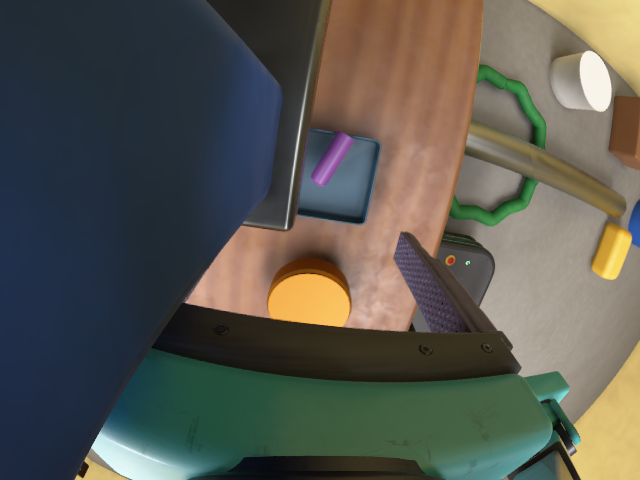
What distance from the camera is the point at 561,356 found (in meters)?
1.843

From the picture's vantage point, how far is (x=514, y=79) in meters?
1.041

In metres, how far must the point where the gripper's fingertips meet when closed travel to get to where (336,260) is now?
0.266

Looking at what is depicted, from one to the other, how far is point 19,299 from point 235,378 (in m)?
0.050

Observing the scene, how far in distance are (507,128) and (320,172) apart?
4.469 feet

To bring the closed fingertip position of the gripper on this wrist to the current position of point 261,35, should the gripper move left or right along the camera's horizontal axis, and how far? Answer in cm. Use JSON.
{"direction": "left", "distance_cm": 2.7}

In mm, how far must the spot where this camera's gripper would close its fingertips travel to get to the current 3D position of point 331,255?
261

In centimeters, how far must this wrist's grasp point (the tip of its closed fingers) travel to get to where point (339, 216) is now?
22.5

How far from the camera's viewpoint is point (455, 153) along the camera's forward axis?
400mm

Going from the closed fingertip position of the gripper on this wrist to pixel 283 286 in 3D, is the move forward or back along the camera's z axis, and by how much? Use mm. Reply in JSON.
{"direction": "forward", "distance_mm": 198}

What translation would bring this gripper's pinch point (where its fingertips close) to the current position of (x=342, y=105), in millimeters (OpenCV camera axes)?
(37, -194, 168)

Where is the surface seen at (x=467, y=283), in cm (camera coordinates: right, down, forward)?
(69.8, 20.6, 117.1)

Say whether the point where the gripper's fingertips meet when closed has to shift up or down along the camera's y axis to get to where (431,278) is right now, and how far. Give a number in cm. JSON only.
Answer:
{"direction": "down", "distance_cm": 2.7}

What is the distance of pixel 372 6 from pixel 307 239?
0.398 metres

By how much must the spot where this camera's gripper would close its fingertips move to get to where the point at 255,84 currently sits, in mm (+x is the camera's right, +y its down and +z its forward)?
(-16, -42, -136)

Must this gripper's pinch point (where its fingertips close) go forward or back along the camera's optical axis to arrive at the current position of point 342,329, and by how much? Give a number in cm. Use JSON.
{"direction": "back", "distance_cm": 13.0}

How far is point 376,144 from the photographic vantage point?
386 mm

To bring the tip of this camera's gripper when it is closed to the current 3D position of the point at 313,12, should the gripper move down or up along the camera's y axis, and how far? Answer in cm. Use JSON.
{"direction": "up", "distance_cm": 11.1}

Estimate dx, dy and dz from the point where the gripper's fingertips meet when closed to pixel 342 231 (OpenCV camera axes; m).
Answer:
(0.040, -0.009, 0.242)

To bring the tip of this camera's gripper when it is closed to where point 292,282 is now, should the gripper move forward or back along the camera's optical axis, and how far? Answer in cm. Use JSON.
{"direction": "forward", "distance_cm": 19.6}
